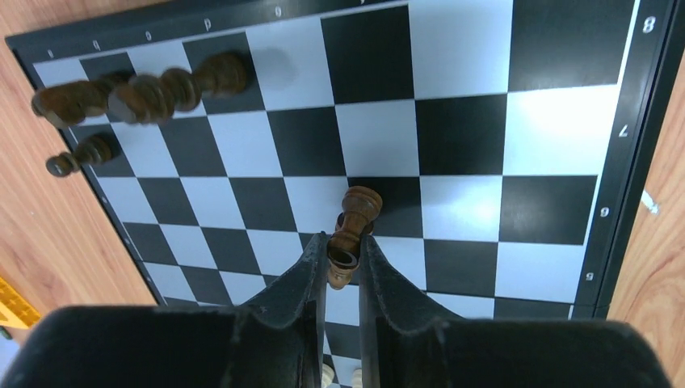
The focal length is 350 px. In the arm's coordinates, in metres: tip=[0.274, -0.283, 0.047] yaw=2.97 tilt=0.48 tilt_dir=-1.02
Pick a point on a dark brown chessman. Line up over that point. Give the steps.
Dark brown chessman: pixel (146, 100)
Where the gripper would land: (357, 216)
Gap right in the picture ≈ -0.052 m
Gap up in the picture ≈ 0.062 m
Picture right, in the arm's axes = (cos(yaw), sin(yaw)) = (cos(2.97), sin(2.97)) = (-0.985, 0.171)
Picture up, in the arm's axes = (-sin(yaw), cos(yaw)) = (-0.171, -0.985)
Move = gap right × picture right + gap up × picture up = -0.052 × (-0.985, 0.171) + 0.062 × (-0.171, -0.985) = (0.041, -0.070) m
Target = tip + move = (0.274, -0.283) + (0.041, -0.070) = (0.315, -0.353) m
Distance to move = √(0.041² + (-0.070)²) = 0.081 m
Already lined up (within 0.02 m)? 0.081 ≥ 0.02, so no
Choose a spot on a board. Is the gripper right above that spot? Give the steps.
Board: pixel (476, 107)
Where the gripper would land: (357, 216)
Gap right in the picture ≈ 0.042 m
Gap up in the picture ≈ 0.057 m
Picture right, in the arm's axes = (cos(yaw), sin(yaw)) = (cos(2.97), sin(2.97)) = (-0.985, 0.171)
Picture up, in the arm's axes = (-sin(yaw), cos(yaw)) = (-0.171, -0.985)
Move = gap right × picture right + gap up × picture up = 0.042 × (-0.985, 0.171) + 0.057 × (-0.171, -0.985) = (-0.051, -0.049) m
Target = tip + move = (0.274, -0.283) + (-0.051, -0.049) = (0.223, -0.332) m
Distance to move = √((-0.051)² + (-0.049)²) = 0.071 m
Lined up (within 0.02 m)? 0.071 ≥ 0.02, so no
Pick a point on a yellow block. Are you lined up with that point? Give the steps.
Yellow block: pixel (20, 315)
Where the gripper would land: (357, 216)
Gap right in the picture ≈ -0.362 m
Gap up in the picture ≈ -0.207 m
Picture right, in the arm's axes = (cos(yaw), sin(yaw)) = (cos(2.97), sin(2.97)) = (-0.985, 0.171)
Picture up, in the arm's axes = (-sin(yaw), cos(yaw)) = (-0.171, -0.985)
Move = gap right × picture right + gap up × picture up = -0.362 × (-0.985, 0.171) + (-0.207) × (-0.171, -0.985) = (0.392, 0.142) m
Target = tip + move = (0.274, -0.283) + (0.392, 0.142) = (0.666, -0.141) m
Distance to move = √(0.392² + 0.142²) = 0.417 m
Lined up (within 0.02 m)? 0.417 ≥ 0.02, so no
